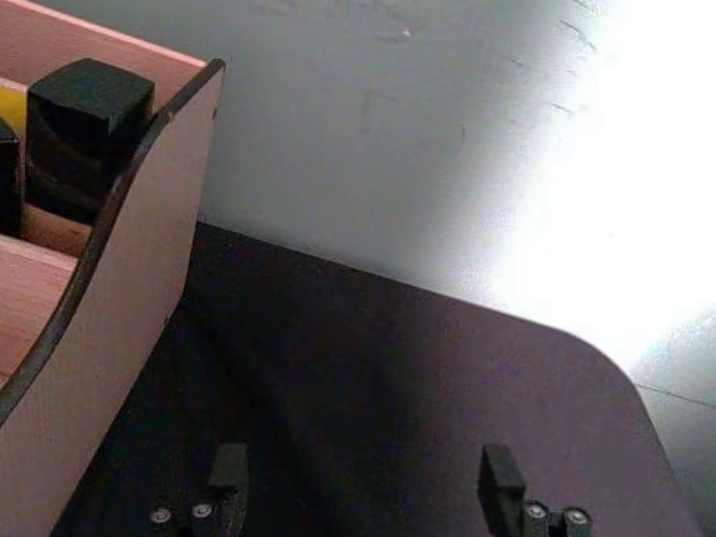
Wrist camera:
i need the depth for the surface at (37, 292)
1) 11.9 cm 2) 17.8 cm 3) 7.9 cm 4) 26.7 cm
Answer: 2)
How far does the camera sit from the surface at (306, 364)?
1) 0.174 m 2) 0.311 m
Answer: 2)
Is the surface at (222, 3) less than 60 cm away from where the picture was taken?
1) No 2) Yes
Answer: 2)
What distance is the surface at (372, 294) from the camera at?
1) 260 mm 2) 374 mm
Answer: 2)
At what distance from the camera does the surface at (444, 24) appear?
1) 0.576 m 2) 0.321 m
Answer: 2)
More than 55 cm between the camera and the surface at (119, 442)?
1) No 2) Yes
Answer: 1)
